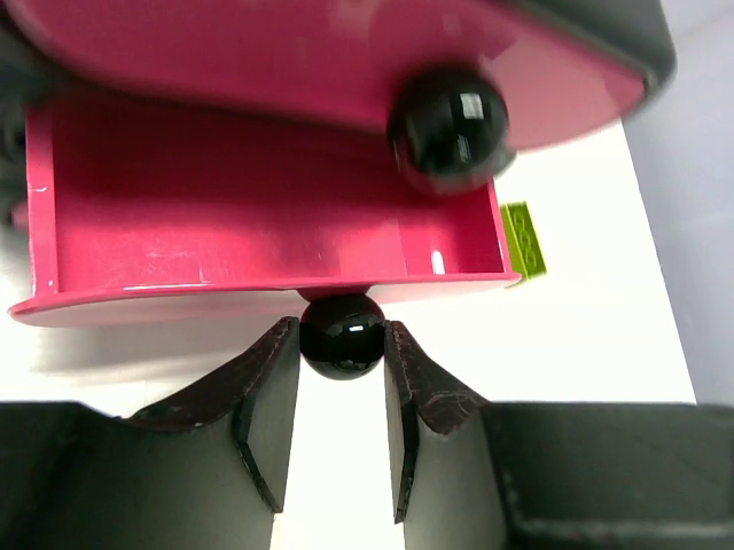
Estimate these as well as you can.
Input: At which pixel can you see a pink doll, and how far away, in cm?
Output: I can't find the pink doll in this picture.
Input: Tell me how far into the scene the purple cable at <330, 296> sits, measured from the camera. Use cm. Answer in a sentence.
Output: There isn't a purple cable in this view.
Input: Where in the image do you see a magenta drawer, and how far from the camera (in cm)?
Output: <231, 219>, 16.0 cm
